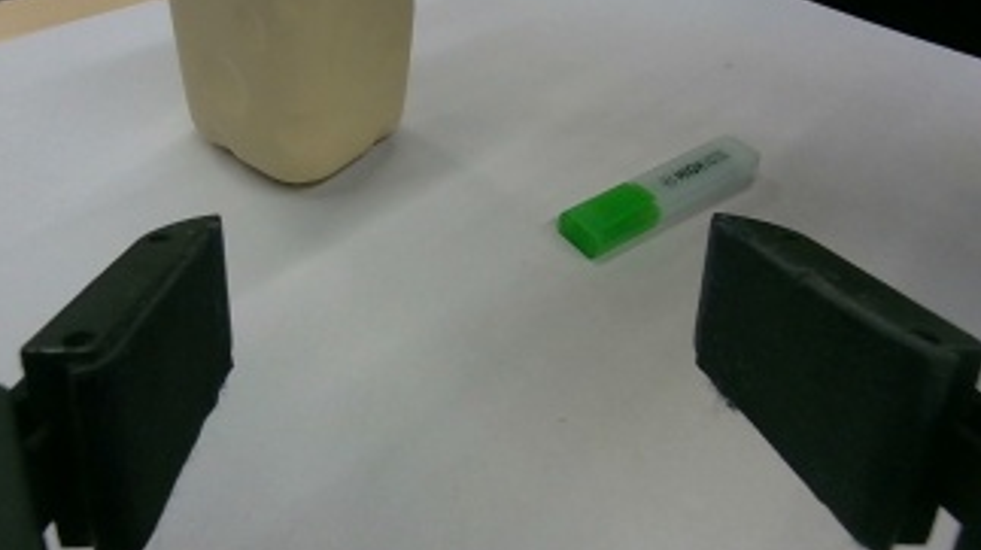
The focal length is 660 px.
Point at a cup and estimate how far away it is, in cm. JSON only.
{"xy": [290, 10], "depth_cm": 24.5}
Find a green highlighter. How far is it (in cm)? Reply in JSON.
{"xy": [657, 192], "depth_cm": 30.1}
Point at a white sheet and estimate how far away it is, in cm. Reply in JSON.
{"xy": [423, 451], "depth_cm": 21.4}
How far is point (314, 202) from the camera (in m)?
0.300
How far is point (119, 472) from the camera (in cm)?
6.8
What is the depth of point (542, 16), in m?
0.466
